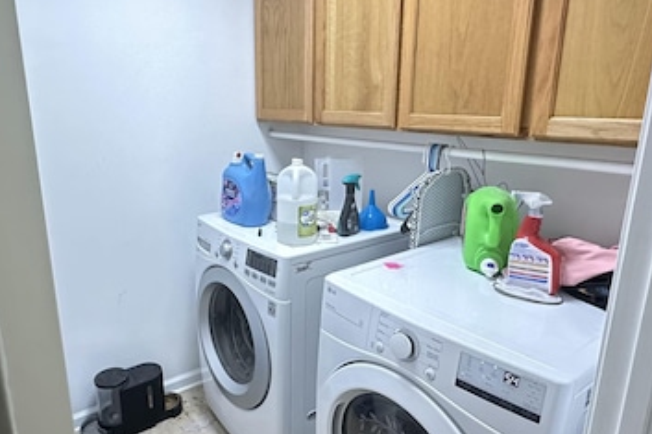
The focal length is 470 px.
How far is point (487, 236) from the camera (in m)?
1.350
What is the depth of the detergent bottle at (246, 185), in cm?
186.4
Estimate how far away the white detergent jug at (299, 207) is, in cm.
163.0
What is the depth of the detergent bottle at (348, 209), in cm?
171.4
